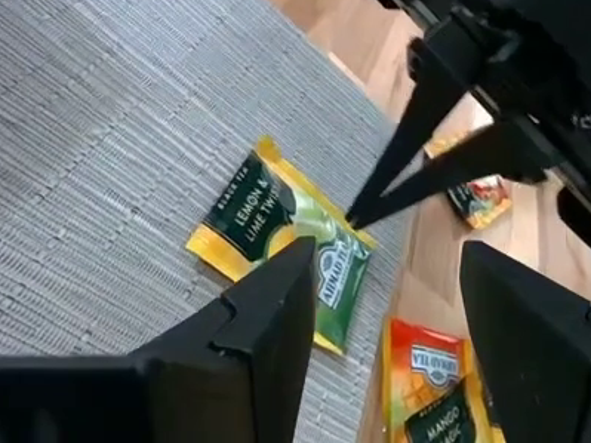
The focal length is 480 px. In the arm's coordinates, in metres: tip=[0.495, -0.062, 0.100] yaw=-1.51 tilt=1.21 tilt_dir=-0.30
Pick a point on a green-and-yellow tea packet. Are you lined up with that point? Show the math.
Green-and-yellow tea packet: at (282, 230)
Where the gripper would land if it went straight down: (209, 364)
Offset right in the image ~ 0.016 m
Offset up in the image ~ 0.057 m
Image right, in the arm's axes = (cos(yaw), sin(yaw)) = (cos(-1.51), sin(-1.51)) = (0.061, -0.998)
Image up, in the arm's axes = (-sin(yaw), cos(yaw)) = (0.998, 0.061)
Move = offset right * image right + offset up * image up = 0.016 * (0.061, -0.998) + 0.057 * (0.998, 0.061) = (0.058, -0.012) m
Goal = tip + move = (0.495, -0.062) + (0.058, -0.012) = (0.553, -0.074) m
Length of the move = sqrt(0.058**2 + (-0.012)**2) = 0.059 m
Lined up (within 0.02 m)? 0.059 >= 0.02, so no
